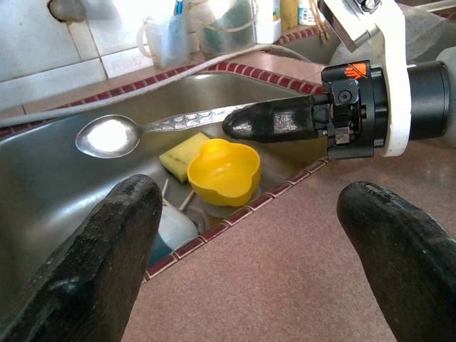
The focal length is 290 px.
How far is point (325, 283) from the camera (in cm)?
14.8
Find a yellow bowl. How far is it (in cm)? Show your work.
Pixel: (223, 172)
Endpoints: (188, 164), (259, 182)
Size in the image = √((259 - 188)² + (182 - 164)²) = 73 px
Real size ≈ 10.7 cm
Depth = focal length · real size / size in the image = 290 · 10.7 / 73 = 42.5 cm
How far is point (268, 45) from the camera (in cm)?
53.2
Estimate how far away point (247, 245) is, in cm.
17.4
